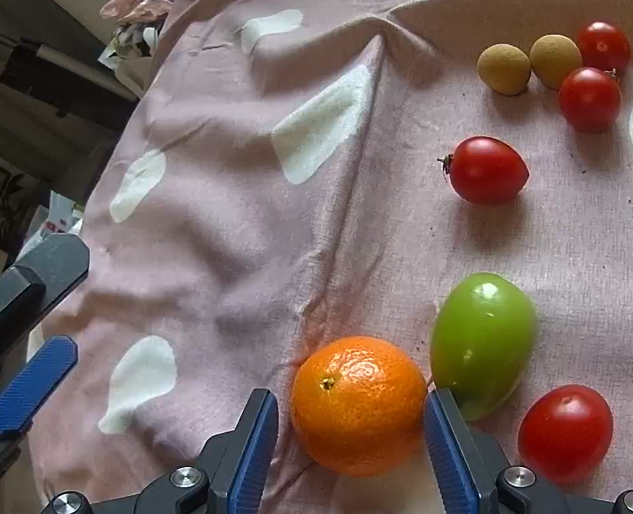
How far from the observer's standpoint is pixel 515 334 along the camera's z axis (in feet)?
0.37

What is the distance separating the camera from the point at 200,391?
7.41 inches

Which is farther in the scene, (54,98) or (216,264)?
(54,98)

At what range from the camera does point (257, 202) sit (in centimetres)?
22.9

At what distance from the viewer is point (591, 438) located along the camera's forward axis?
0.291 ft

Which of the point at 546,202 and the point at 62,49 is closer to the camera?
the point at 546,202

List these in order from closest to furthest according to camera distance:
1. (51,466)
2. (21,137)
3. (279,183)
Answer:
(279,183) → (51,466) → (21,137)

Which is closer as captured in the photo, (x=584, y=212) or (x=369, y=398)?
(x=369, y=398)

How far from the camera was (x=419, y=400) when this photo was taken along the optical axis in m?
0.12

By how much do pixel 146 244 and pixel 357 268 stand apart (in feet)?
0.61

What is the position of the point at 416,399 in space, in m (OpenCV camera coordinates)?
(0.030, 0.043, 0.118)

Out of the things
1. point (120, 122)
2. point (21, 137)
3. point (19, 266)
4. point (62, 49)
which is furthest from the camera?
point (21, 137)

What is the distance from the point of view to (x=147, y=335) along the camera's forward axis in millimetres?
245

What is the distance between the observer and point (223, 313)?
0.697 ft

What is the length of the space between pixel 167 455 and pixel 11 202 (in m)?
2.26

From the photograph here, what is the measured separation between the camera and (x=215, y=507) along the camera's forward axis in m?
0.07

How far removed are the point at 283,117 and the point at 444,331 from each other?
0.17m

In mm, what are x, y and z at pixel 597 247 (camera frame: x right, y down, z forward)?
(106, -6, 131)

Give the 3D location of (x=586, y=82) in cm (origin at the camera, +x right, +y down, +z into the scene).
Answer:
(11.1, -7.7, 13.7)

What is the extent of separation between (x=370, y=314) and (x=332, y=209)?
0.04m

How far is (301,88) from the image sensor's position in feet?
0.82

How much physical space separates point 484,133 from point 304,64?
0.419 ft

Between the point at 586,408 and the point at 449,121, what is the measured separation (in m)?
0.15
